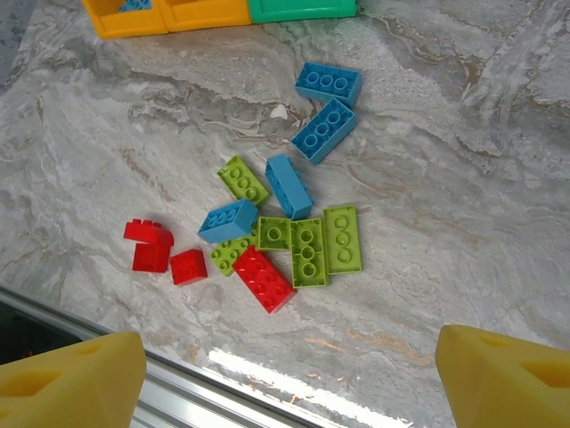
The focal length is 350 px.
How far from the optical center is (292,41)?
41.1 cm

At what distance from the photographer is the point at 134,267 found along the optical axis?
388 mm

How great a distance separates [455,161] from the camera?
0.322 metres

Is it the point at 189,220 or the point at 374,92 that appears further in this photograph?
the point at 189,220

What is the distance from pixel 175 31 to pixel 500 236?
17.43 inches

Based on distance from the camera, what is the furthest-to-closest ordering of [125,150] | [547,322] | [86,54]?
[86,54] → [125,150] → [547,322]

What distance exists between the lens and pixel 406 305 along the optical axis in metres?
0.310

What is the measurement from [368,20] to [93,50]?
418 mm

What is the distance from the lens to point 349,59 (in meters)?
0.381

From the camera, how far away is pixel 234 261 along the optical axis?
354mm

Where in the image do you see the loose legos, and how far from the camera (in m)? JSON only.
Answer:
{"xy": [285, 232], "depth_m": 0.348}

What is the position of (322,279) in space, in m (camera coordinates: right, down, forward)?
(0.035, 0.061, 0.329)

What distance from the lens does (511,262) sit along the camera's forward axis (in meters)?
0.290

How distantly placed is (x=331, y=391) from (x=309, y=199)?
0.178 m

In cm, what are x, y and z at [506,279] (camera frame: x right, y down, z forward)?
(18.4, 5.4, 28.8)

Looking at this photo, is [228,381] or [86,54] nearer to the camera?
[228,381]

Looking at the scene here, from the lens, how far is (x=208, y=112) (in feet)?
1.410
